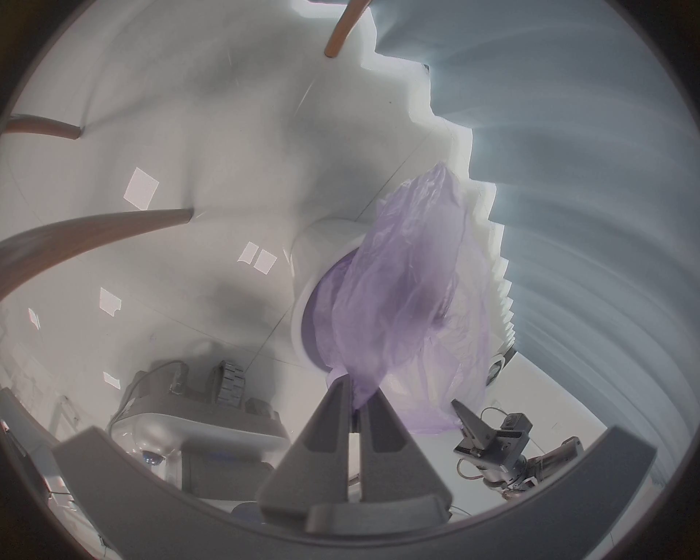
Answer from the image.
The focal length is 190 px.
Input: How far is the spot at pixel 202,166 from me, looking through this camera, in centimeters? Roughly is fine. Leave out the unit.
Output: 25
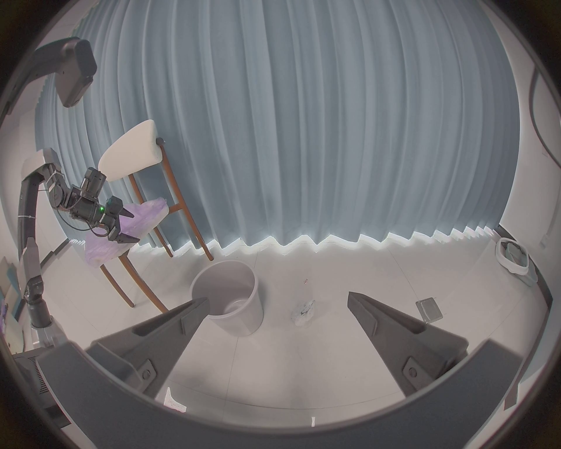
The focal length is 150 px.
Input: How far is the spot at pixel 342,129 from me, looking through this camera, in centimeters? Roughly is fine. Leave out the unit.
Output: 56
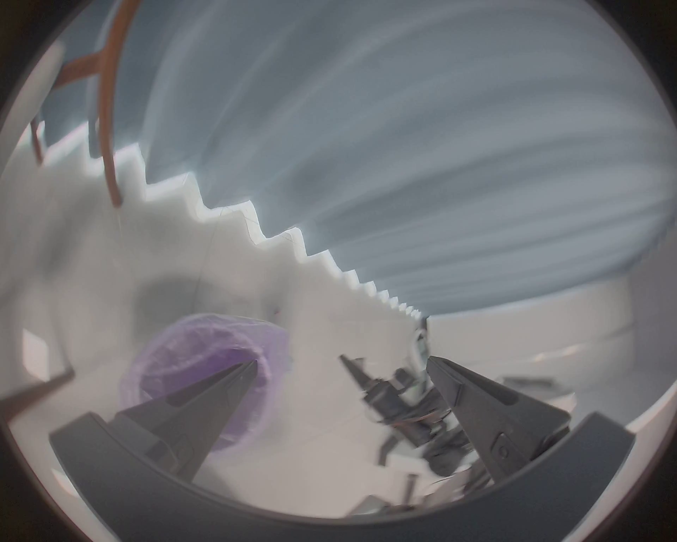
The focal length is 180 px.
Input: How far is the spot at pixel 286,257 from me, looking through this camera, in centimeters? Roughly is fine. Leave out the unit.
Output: 69
